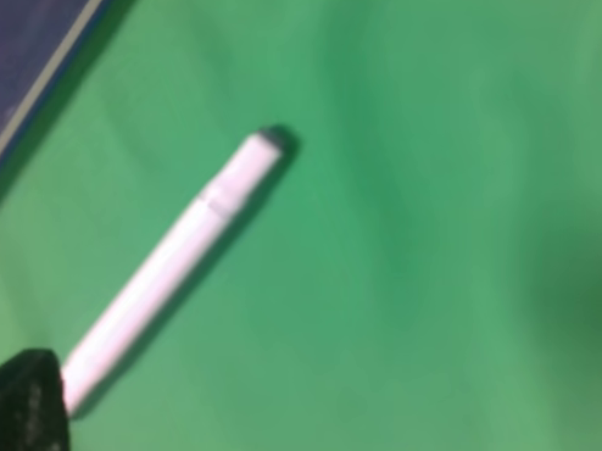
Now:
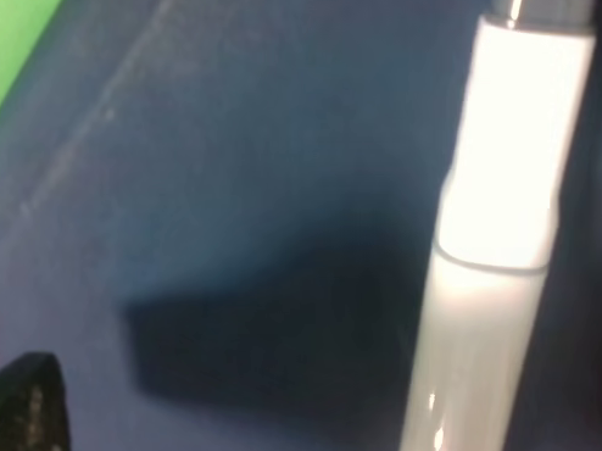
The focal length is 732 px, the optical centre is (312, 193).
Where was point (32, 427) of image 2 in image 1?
on the gripper
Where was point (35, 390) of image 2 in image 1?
on the gripper
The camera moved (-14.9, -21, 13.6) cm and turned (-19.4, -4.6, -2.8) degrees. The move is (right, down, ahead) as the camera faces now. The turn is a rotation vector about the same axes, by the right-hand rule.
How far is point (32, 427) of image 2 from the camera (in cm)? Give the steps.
Same point in image 1: it moves with the camera, so can't triangulate
Depth by eye ≈ 10.5 cm
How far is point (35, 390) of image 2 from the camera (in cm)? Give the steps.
Same point in image 1: it moves with the camera, so can't triangulate
Depth by eye ≈ 10.6 cm
